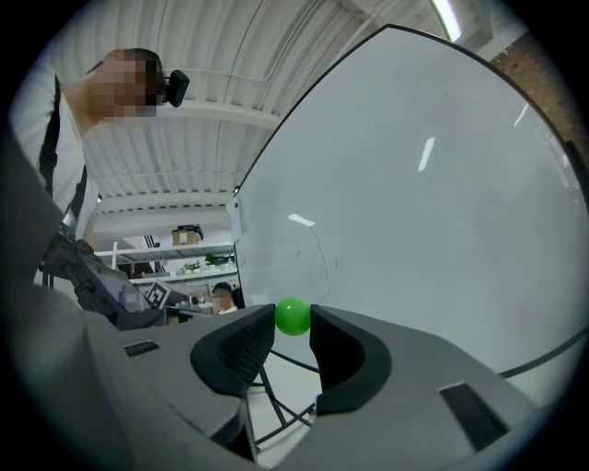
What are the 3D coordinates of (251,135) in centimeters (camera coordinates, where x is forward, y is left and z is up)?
(163.7, 57.8, 135.4)

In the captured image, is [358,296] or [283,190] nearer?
[358,296]

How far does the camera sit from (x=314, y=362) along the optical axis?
1.139 feet

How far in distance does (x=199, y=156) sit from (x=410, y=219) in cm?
239.8

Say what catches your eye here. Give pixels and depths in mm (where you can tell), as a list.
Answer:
- dark strap [52, 119]
- small green ball magnet [292, 315]: 101 mm

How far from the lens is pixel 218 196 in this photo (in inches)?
99.84

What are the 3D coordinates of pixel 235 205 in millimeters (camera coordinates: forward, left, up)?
(826, 368, 180)

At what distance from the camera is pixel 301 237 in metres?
0.406

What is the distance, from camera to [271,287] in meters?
0.524

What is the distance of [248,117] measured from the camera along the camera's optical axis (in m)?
1.231

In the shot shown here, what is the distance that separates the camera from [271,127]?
1404 millimetres

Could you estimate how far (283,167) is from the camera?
48.1 centimetres

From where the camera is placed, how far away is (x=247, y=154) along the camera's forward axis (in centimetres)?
190.3

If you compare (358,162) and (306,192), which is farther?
(306,192)

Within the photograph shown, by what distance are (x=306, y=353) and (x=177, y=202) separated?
3.093m

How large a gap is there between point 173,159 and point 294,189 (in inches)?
87.45

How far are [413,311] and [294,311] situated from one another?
0.805ft

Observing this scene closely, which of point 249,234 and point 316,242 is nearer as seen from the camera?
point 316,242
